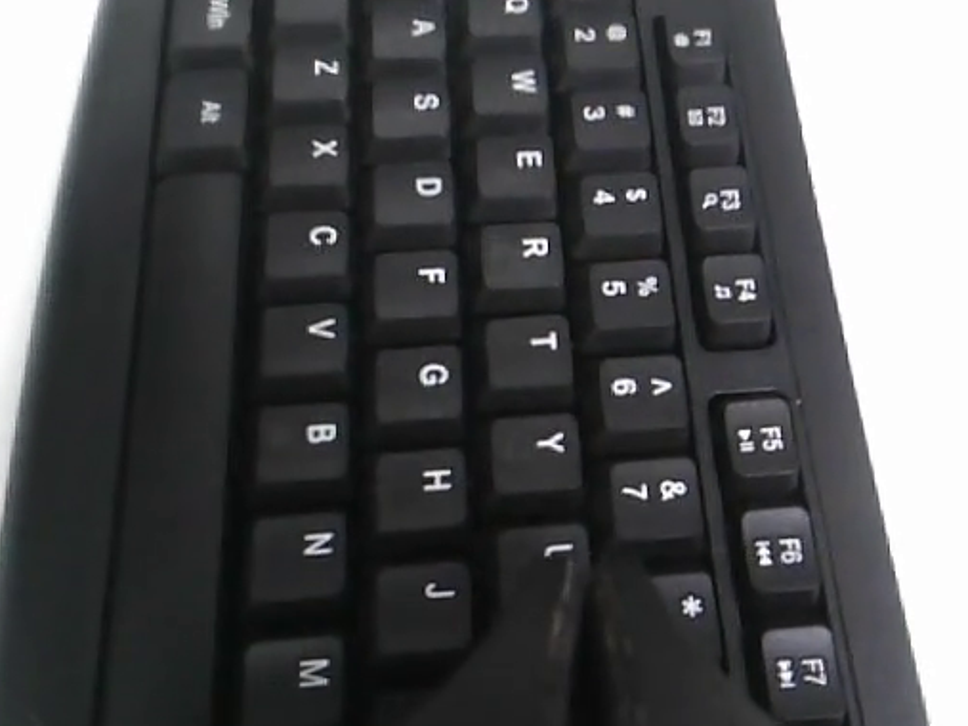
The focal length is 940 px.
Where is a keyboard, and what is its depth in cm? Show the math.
Pixel: (436, 295)
Edge pixels: (18, 448), (865, 448)
Span in pixels = 865 - 18 = 847 px
Actual span: about 14.2 cm
Distance = focal length * actual span / span in pixels = 940 * 14.2 / 847 = 15.8 cm
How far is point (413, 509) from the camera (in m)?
0.150
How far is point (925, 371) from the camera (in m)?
0.191
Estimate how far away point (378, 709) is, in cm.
13.9
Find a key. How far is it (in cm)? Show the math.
Pixel: (203, 123)
Edge pixels: (161, 122), (247, 122)
Span in pixels = 247 - 161 = 86 px
Actual span: about 1.6 cm
Distance = focal length * actual span / span in pixels = 940 * 1.6 / 86 = 17.5 cm
